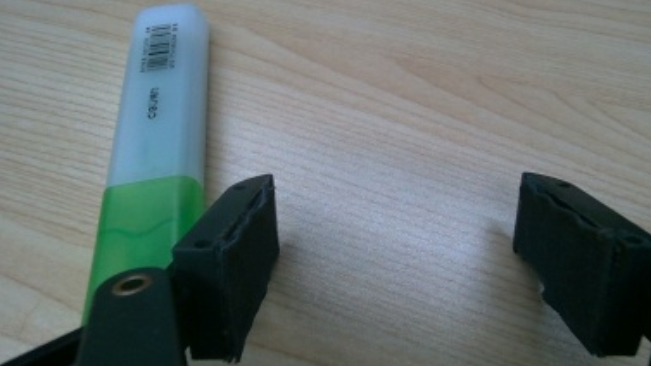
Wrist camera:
> Set the gripper width for the barcode label: how wide is it, in metres?
0.011 m
> closer one? the green highlighter pen / the barcode label
The green highlighter pen
